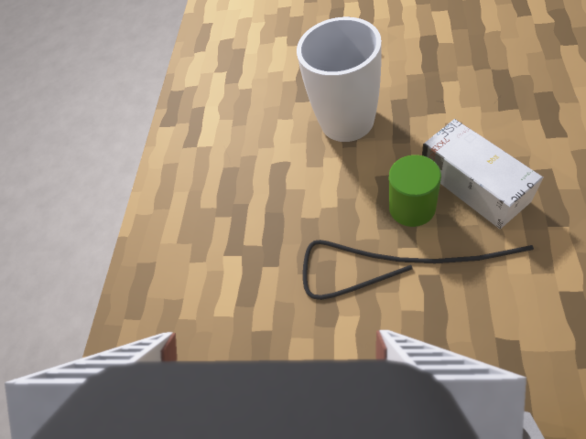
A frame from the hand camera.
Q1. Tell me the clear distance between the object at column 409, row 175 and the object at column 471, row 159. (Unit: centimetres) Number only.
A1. 1.2

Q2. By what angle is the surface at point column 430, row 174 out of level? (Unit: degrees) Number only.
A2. 0

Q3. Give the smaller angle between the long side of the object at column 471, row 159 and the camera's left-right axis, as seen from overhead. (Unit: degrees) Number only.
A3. 52

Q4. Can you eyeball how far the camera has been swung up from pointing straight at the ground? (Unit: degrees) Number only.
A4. 32

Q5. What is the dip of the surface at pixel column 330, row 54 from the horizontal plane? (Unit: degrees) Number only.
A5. 87

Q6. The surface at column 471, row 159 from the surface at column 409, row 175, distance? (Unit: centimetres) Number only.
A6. 4.4

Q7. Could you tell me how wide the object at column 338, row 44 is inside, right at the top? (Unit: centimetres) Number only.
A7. 5.0

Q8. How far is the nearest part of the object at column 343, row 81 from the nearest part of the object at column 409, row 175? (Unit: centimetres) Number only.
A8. 5.2

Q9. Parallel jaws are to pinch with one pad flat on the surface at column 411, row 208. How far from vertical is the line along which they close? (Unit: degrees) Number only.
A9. 90

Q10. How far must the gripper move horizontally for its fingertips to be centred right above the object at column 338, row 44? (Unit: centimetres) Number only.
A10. 21.0

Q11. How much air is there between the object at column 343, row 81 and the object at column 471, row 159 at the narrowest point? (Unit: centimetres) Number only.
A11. 4.8

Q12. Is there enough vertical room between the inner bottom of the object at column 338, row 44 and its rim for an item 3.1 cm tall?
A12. Yes.

